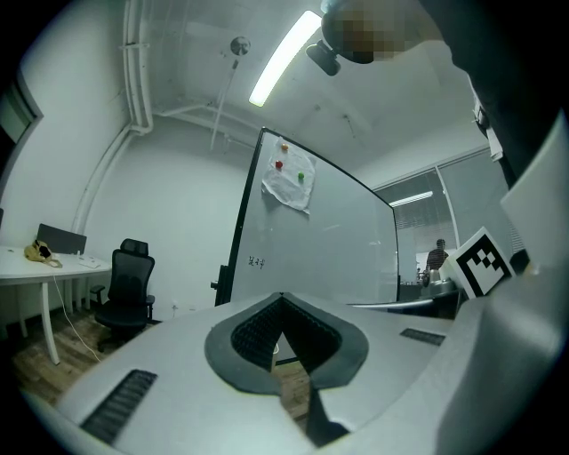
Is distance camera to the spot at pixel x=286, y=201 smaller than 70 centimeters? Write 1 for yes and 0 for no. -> 1
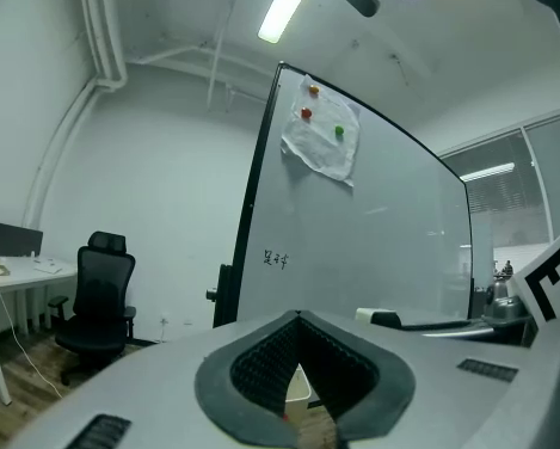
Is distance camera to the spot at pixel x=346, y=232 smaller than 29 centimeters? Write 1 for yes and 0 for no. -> 0
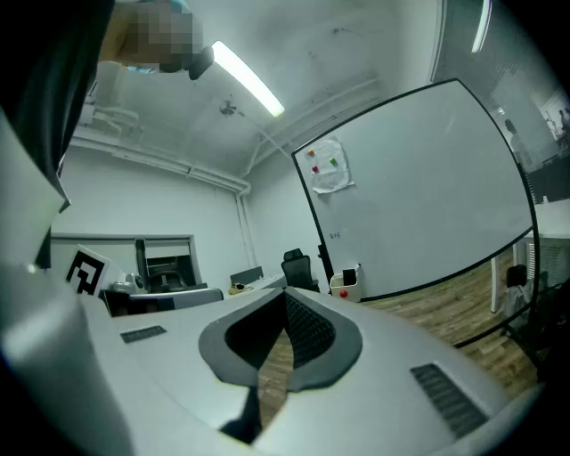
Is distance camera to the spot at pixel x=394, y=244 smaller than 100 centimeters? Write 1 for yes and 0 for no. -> 1
